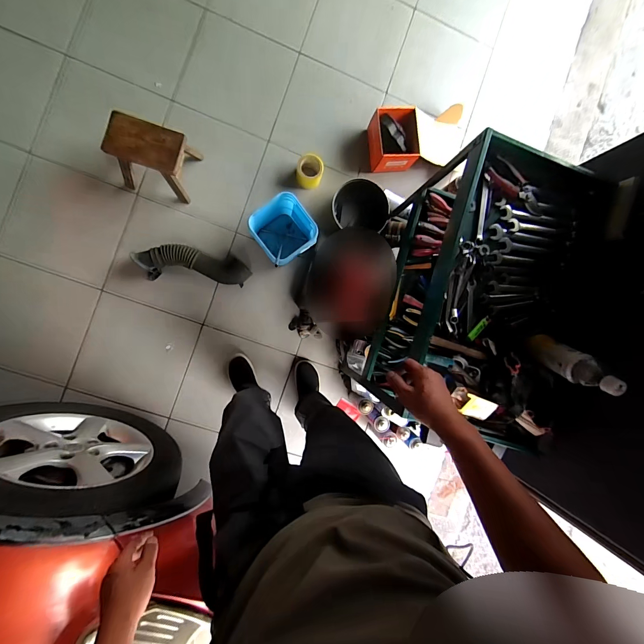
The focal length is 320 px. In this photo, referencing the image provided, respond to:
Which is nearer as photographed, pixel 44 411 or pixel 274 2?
pixel 44 411

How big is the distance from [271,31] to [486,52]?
935mm

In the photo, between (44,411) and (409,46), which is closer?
(44,411)

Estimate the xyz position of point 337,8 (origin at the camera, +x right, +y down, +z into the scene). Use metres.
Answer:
(0.062, -1.222, 1.229)

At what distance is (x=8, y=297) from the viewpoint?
117.7 centimetres

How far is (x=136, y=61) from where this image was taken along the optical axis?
1.19 metres

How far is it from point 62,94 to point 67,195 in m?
0.36

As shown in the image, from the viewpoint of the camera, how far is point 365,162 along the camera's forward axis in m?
1.37

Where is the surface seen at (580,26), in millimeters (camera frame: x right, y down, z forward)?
(1143, -1307, 1396)

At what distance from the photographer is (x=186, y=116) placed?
119.7 centimetres

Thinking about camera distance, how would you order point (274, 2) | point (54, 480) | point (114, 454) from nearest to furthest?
point (54, 480)
point (114, 454)
point (274, 2)

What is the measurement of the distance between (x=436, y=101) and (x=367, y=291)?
900 millimetres

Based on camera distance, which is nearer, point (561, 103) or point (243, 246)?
point (243, 246)

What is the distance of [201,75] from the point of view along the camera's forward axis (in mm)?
1248

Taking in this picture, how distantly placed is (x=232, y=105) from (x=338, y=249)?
744 mm

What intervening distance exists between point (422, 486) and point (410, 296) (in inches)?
40.46

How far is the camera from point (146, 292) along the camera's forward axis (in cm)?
123.4

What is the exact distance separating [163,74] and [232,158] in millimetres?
394

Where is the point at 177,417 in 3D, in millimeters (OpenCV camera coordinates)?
(-593, 391, 1289)

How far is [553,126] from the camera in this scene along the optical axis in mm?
1445

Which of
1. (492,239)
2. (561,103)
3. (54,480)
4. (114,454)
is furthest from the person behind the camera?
(561,103)

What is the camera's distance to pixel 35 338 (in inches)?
47.80

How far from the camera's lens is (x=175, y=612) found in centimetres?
64.5
